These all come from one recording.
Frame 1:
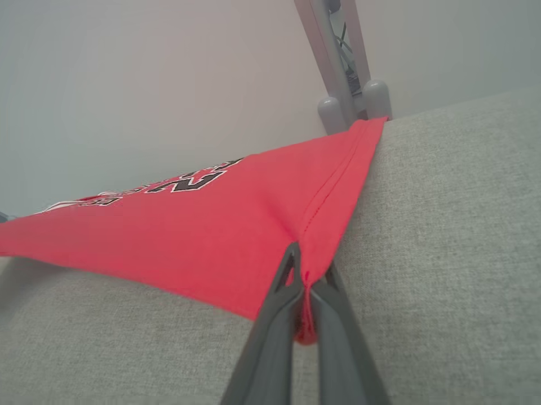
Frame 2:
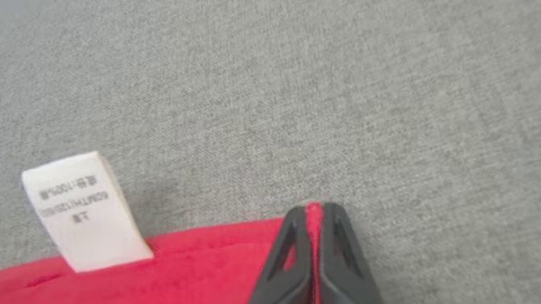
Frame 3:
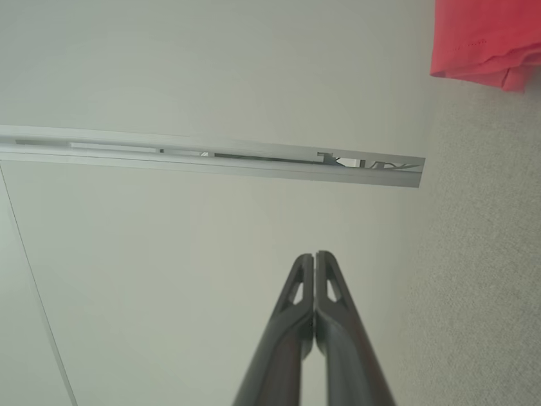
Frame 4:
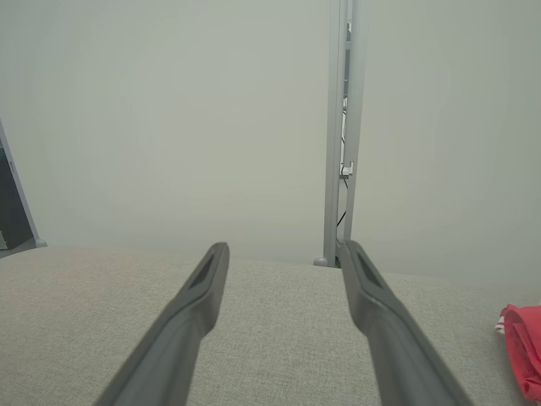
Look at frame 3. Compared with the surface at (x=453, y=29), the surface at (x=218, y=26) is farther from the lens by 447 mm.
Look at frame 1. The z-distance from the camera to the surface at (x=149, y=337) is 165 mm.
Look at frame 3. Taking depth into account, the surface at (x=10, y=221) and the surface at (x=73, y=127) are 298 mm apart.
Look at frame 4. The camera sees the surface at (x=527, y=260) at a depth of 602 mm.
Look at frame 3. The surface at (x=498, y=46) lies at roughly 178 mm from the camera.
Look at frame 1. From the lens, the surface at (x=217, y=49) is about 428 mm away.
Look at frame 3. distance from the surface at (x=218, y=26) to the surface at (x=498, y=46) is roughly 592 mm
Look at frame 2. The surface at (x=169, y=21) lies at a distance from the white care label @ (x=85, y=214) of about 92 mm.
